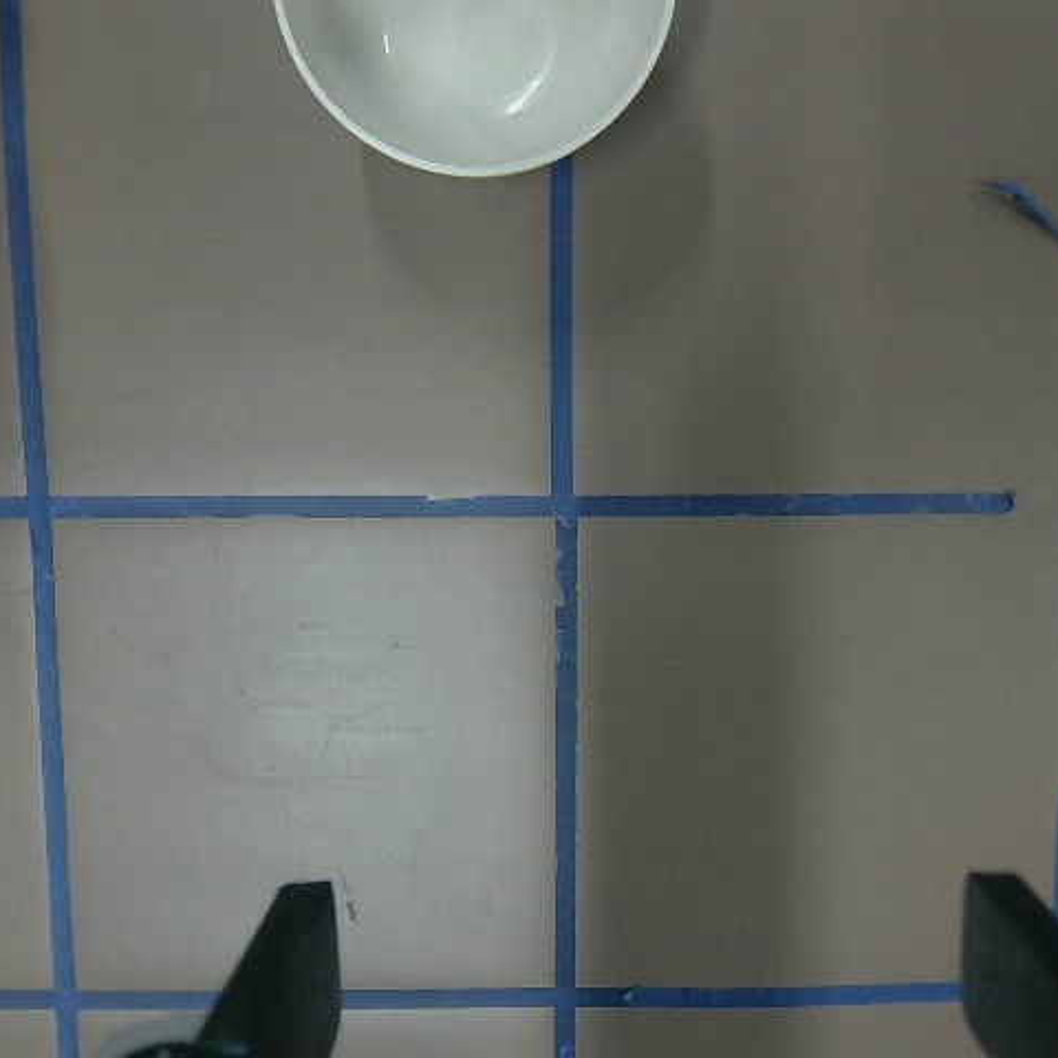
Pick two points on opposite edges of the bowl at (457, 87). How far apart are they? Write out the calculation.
Real size ≈ 12.1 cm
Opposite edges: (311, 88), (638, 88)
Size in pixels = 638 - 311 = 327 px
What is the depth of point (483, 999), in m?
0.492
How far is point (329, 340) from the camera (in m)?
0.454
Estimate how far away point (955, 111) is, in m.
0.447
